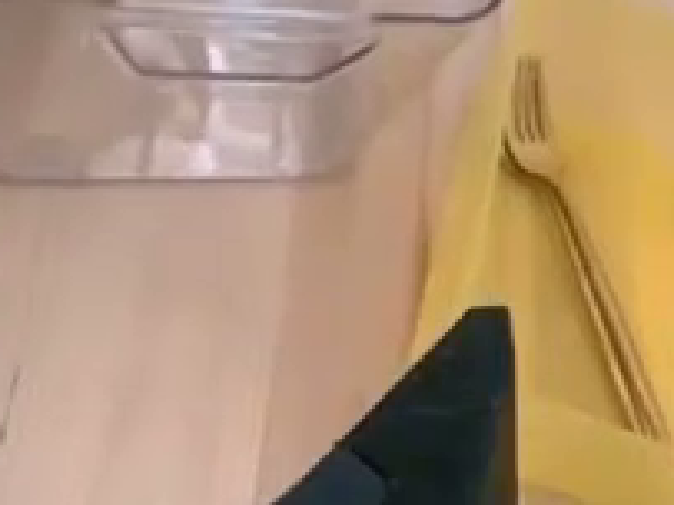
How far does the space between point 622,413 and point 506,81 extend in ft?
0.423

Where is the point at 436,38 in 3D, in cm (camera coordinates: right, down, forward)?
(4.3, -9.1, 45.2)

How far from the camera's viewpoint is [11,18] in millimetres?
387

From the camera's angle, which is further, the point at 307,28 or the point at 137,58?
the point at 307,28

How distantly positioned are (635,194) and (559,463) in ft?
0.489

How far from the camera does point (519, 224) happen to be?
0.416 m

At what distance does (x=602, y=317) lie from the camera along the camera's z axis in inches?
15.80

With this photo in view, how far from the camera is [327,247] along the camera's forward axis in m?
0.384

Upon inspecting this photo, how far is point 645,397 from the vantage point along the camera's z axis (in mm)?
385

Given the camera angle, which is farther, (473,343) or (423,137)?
(423,137)

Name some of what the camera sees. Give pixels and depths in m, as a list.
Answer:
- yellow tray [655,234]: 0.438 m
- wooden fork [582,250]: 0.413 m

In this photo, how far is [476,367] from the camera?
0.291 ft

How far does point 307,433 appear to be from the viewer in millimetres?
350

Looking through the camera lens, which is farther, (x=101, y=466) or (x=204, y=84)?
(x=204, y=84)

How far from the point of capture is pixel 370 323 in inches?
14.77

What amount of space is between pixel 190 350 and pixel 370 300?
6.6 cm

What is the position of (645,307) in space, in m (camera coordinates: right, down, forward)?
(0.123, 0.022, 0.418)
